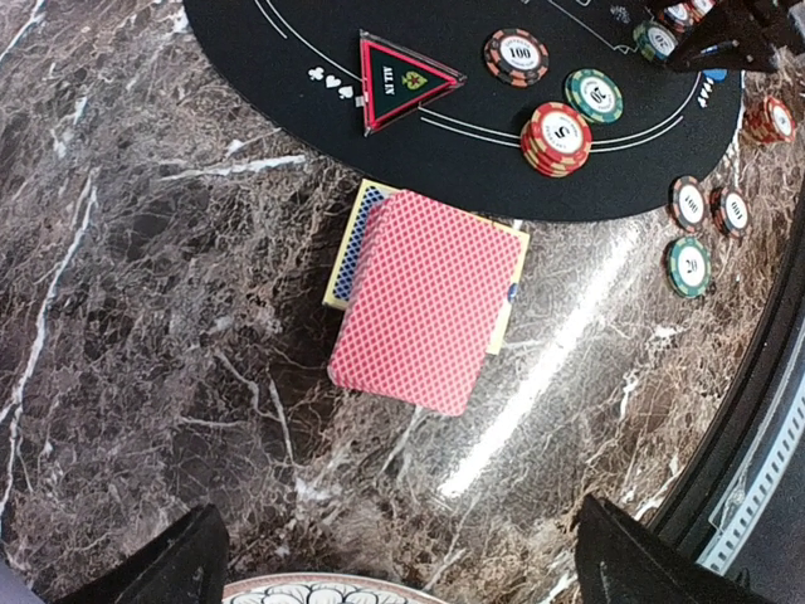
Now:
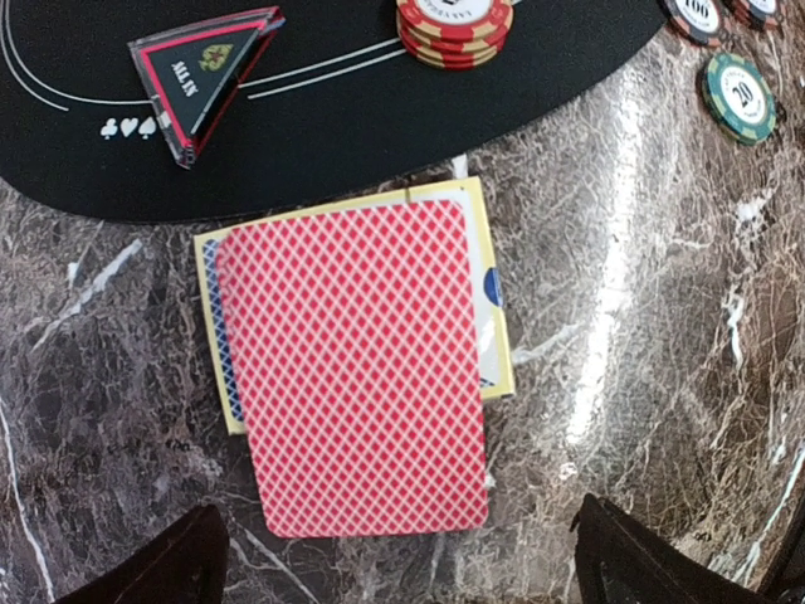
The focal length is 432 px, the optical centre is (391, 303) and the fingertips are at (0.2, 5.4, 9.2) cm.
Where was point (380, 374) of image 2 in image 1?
[443, 314]
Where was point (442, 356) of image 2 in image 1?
[477, 320]
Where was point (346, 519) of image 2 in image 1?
[387, 385]
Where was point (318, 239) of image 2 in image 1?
[443, 224]
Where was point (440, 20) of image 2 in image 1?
[548, 143]
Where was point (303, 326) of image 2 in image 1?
[414, 263]
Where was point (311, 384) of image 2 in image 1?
[403, 296]
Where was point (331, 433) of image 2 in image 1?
[401, 334]
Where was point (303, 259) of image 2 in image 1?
[431, 230]
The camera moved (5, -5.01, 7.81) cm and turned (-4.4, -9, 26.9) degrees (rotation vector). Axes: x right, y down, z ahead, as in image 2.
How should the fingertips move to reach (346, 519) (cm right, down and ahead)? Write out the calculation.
In image 1: (387, 385)
Lens distortion: too large to triangulate
Estimated depth ≈ 10.9 cm
Right of the camera ≈ -1.2 cm
Down from the camera ≈ 5.9 cm
From the fingertips = (right, down, depth) - fingertips = (-1.2, 5.9, 10.9) - (0.2, 5.4, 9.2) = (-1.4, 0.5, 1.7) cm
Is that point where the fingertips would close? maybe
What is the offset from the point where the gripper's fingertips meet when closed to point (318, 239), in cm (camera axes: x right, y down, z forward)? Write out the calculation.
In image 1: (443, 224)
Lens distortion: small
With the camera's turn undone = (443, 224) rotated by (4.4, 9, -26.9) degrees = (461, 156)
Parallax in x = 461 - 318 = 143 px
Pixels from centre = 461 - 391 = 70 px
Depth = (focal length · move right - pixels from centre · move ahead) / parallax = (432 · 5 - 70 · 7.81) / 143 = (2160 - 546.7) / 143 = 1613.3 / 143 = 11.3 cm
Right of the camera = (x - centre x) · depth / focal length = (318 - 391) · 11.3 / 432 = -1.9 cm
Down from the camera = (y - centre y) · depth / focal length = (239 - 303) · 11.3 / 432 = -1.7 cm
From the fingertips = (right, down, depth) - fingertips = (-1.9, -1.7, 11.3) - (0.2, 5.4, 9.2) = (-2.1, -7.1, 2.1) cm
Is that point where the fingertips would close? no
